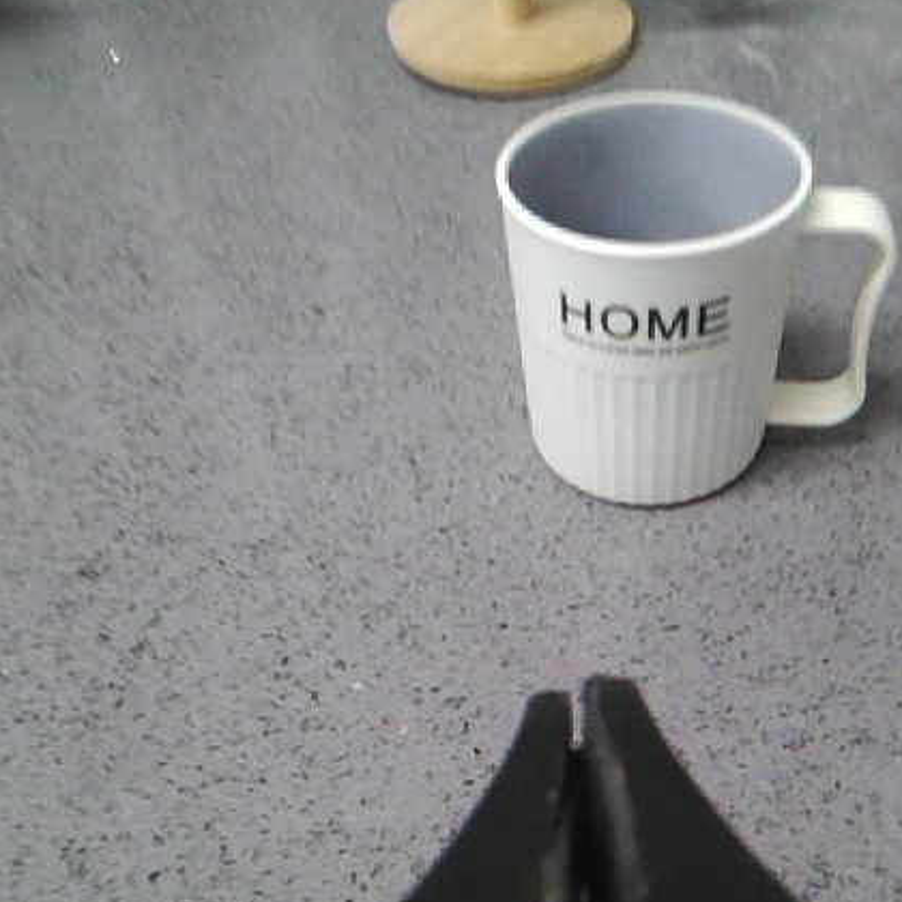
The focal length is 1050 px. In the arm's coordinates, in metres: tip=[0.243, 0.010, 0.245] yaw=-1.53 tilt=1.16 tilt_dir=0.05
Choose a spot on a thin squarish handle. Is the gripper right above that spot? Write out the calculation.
Thin squarish handle: at (868, 297)
Going straight down, the gripper lands: below the picture
Offset right in the picture ≈ 0.078 m
Offset up in the picture ≈ 0.185 m
Picture right, in the arm's axes = (cos(yaw), sin(yaw)) = (cos(-1.53), sin(-1.53)) = (0.041, -0.999)
Picture up, in the arm's axes = (-sin(yaw), cos(yaw)) = (0.999, 0.041)
Move = offset right * picture right + offset up * picture up = 0.078 * (0.041, -0.999) + 0.185 * (0.999, 0.041) = (0.188, -0.070) m
Target = tip + move = (0.243, 0.010) + (0.188, -0.070) = (0.431, -0.060) m
Length of the move = sqrt(0.188^2 + (-0.070)^2) = 0.201 m
Lined up (within 0.02 m)? 0.201 >= 0.02, so no
